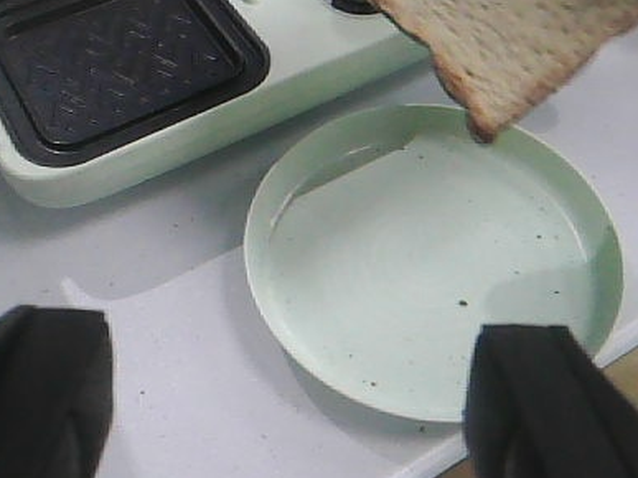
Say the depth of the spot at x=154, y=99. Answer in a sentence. I'd say 40.6 cm.
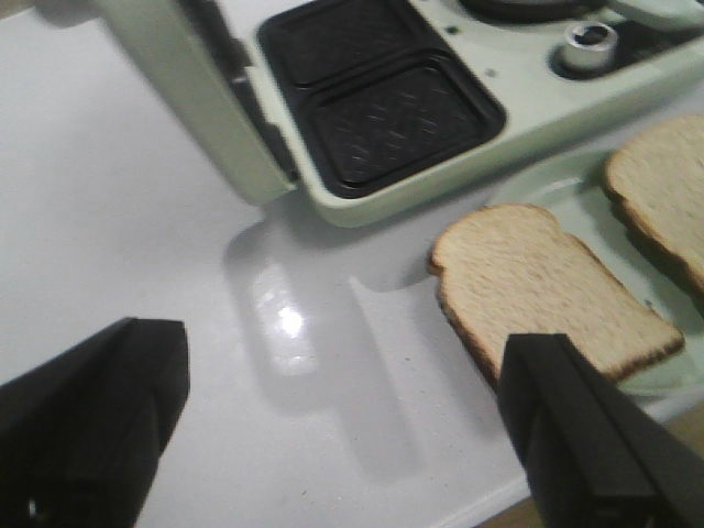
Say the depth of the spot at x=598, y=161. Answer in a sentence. I'd say 39.1 cm.
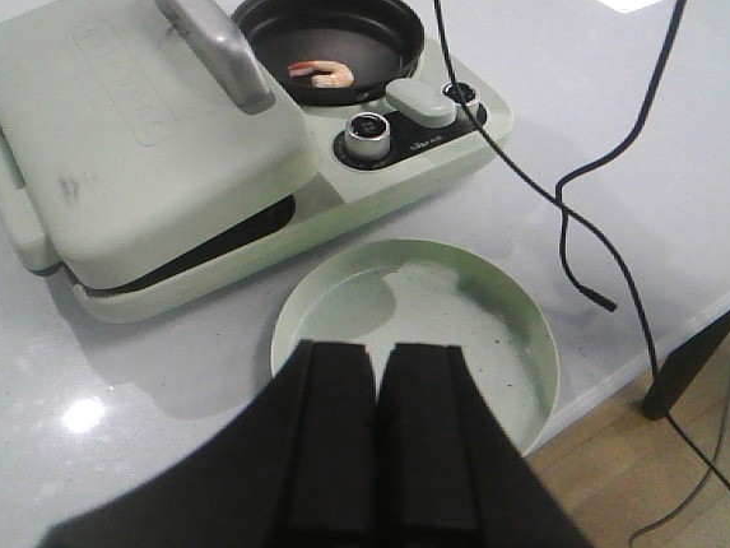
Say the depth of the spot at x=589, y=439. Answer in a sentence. I'd say 119.9 cm.
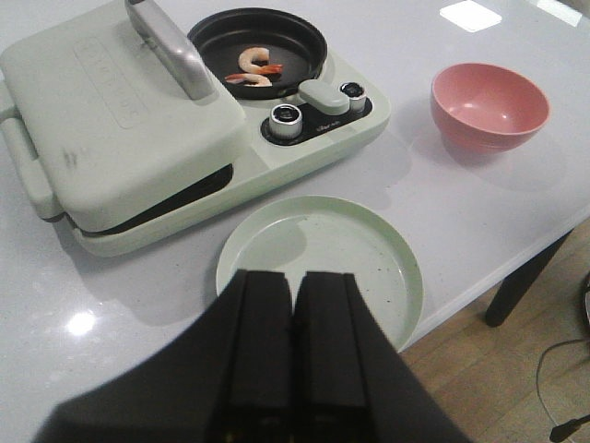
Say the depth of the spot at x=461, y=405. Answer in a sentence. I'd say 109.5 cm.
